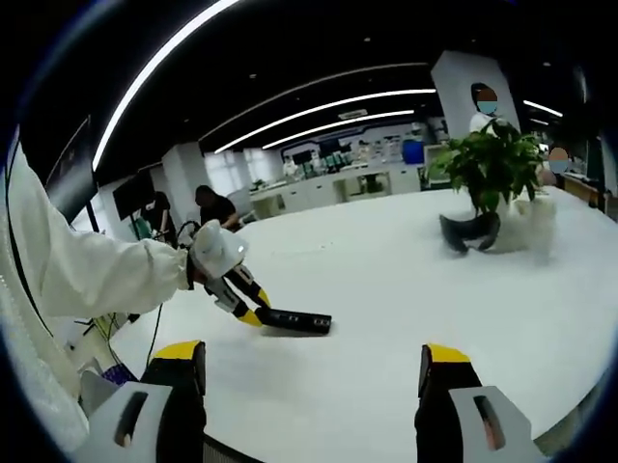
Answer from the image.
distance camera the table at (405, 289)
0.366 m or so.
Estimate the distance that separates the table at (405, 289) and the surface at (372, 258).
Around 0.155 m.
I'm trying to figure out if the surface at (465, 252) or the surface at (277, 190) is closer to the camera. Which?
The surface at (465, 252) is closest.
How far is the surface at (284, 93) beyond the surface at (185, 325) as seen from the camera?
The gap is 2.250 m.
How far off is the surface at (372, 258) from whoever took this picture?
0.509 m from the camera.
Which of the surface at (176, 183) and the surface at (463, 159) is at the front, depth-wise?
The surface at (463, 159) is the nearer one.
